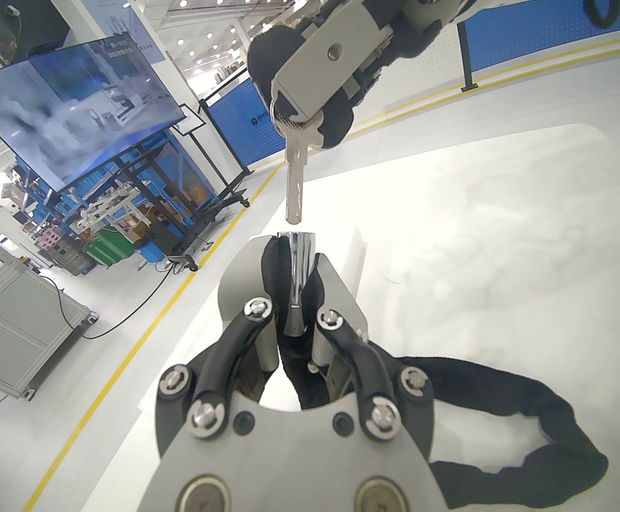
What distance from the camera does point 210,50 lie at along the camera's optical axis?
3341 millimetres

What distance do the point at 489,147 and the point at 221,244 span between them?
208.8 cm

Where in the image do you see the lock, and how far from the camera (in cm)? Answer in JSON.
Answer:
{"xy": [297, 272], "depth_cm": 12.1}

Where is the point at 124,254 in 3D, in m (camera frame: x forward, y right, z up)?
(3.629, -2.765, 0.085)

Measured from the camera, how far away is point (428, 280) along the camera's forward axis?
266mm

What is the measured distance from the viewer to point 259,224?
6.881ft

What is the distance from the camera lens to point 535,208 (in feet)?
0.88

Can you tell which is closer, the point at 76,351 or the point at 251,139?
the point at 76,351

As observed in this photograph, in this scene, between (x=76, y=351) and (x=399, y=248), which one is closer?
(x=399, y=248)

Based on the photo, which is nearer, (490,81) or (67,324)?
(490,81)

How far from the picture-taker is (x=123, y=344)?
5.708ft

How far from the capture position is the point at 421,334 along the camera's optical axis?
22.8 cm

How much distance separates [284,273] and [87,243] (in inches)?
211.99

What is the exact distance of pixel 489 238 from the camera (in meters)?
0.27

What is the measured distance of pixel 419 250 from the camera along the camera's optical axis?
303 millimetres

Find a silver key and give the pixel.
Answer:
(297,180)

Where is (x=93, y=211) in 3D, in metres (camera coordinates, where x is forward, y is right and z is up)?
(2.144, -1.964, 0.468)

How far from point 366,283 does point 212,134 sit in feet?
11.94

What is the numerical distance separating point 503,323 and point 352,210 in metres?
0.30
